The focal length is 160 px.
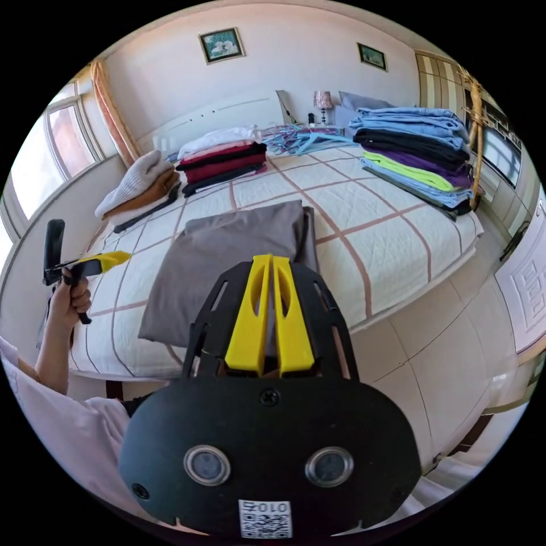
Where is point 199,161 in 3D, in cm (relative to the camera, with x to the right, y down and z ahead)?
(-25.2, -40.6, 42.8)

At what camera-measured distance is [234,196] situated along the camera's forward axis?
0.433 meters

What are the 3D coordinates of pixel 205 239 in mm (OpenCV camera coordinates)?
(-145, -85, 317)

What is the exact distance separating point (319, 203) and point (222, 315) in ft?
1.167

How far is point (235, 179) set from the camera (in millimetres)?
515

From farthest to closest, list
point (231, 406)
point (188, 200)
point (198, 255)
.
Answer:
point (188, 200)
point (198, 255)
point (231, 406)

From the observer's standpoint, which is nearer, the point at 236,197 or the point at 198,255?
the point at 198,255

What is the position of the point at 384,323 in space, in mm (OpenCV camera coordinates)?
(579, 232, 683)

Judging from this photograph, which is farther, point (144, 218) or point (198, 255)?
point (144, 218)

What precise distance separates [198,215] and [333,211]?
360 millimetres

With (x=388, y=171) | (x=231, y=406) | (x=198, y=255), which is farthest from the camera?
(x=388, y=171)

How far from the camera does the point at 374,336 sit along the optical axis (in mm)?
665

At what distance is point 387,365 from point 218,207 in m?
0.948

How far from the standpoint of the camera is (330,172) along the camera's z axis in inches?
17.39

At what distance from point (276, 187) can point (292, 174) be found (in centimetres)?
11.2

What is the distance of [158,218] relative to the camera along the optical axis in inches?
18.70

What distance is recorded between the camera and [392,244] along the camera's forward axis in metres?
0.253

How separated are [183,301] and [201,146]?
504 mm

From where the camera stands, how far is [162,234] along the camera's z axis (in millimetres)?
398

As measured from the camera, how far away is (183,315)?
23.2 centimetres

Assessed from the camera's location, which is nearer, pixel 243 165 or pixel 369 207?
pixel 369 207

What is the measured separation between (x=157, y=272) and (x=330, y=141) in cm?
103.6

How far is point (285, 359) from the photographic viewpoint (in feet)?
0.203
